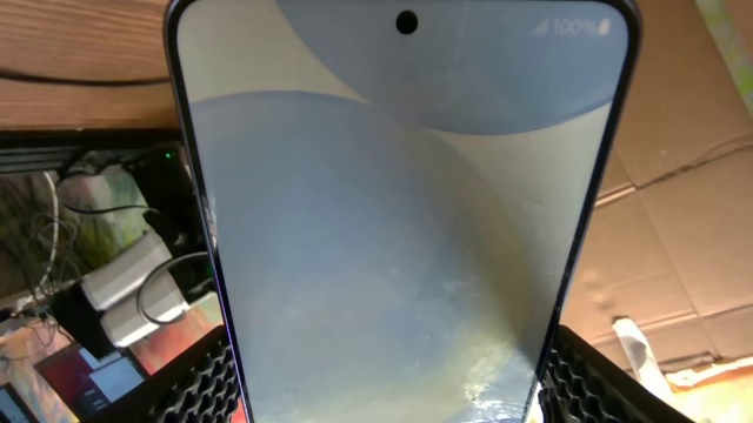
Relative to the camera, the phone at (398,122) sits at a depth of 2.5 inches.
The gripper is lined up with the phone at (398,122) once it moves 0.2 inches right and 2.3 inches up.
